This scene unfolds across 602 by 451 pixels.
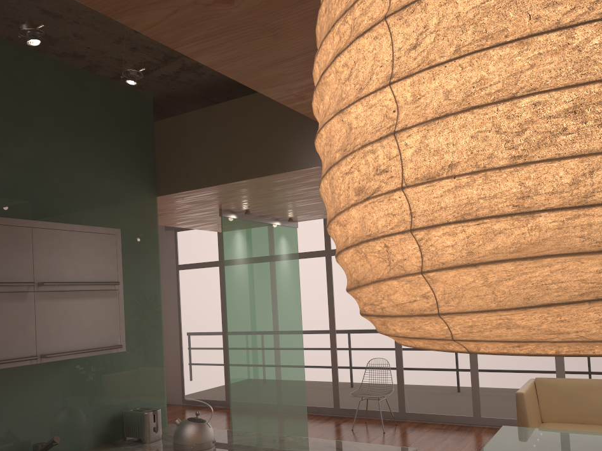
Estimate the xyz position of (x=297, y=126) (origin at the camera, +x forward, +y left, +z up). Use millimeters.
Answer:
(3686, 21, 636)

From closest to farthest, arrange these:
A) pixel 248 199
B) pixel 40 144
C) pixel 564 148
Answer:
pixel 564 148 → pixel 40 144 → pixel 248 199

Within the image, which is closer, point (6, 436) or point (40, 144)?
point (6, 436)

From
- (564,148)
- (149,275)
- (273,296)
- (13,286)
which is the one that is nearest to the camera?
(564,148)

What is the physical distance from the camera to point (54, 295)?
296 centimetres

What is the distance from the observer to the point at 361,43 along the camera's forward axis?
37 centimetres

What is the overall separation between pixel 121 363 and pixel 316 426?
446 cm

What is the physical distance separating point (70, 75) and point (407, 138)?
3.85 meters

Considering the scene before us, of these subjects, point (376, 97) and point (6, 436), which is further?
point (6, 436)

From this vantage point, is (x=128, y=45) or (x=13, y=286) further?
(x=128, y=45)

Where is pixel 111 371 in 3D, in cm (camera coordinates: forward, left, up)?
(368, 128, -98)

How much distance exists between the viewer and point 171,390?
9.82 meters

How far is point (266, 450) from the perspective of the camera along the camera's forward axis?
3.23 m

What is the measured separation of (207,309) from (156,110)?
213 inches

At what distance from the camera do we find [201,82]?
4.19m

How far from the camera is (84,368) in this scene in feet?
11.5

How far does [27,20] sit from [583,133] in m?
2.63

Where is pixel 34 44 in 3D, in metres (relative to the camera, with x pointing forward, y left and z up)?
(2.46, 1.14, 0.77)

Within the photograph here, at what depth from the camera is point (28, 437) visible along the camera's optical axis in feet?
10.2

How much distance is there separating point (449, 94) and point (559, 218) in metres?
0.09

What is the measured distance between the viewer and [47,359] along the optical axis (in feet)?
9.41

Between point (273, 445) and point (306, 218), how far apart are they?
2.95 metres

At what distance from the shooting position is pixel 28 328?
9.20 ft
